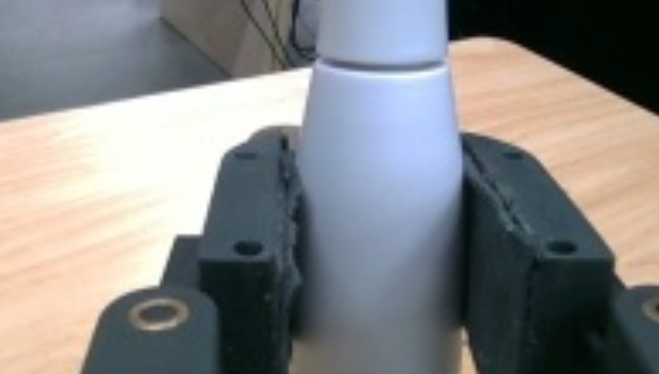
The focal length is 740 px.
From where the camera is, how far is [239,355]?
77 millimetres

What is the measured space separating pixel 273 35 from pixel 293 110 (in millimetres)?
1183

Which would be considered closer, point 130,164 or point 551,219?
point 551,219

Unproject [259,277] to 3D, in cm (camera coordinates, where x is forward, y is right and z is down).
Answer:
(7.5, -0.7, 0.9)

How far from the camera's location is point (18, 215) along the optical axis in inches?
12.65

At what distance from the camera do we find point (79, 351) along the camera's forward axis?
0.859 ft

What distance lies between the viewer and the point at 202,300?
2.84 inches

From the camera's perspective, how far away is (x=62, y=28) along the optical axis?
1.83 meters

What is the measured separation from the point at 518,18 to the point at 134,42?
0.94 m

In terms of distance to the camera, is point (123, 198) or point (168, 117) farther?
point (168, 117)

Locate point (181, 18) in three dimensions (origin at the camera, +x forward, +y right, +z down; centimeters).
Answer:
(186.7, -38.2, -43.3)

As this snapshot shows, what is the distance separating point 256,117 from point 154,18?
1.65 metres

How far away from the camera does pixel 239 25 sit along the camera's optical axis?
5.417ft

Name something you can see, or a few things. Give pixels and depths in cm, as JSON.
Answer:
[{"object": "thick handle", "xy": [378, 260], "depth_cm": 9.4}]

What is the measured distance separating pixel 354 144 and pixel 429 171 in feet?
0.03

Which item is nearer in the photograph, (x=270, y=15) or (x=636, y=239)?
(x=636, y=239)

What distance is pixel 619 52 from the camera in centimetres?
125.5

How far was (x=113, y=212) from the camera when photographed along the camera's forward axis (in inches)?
13.07
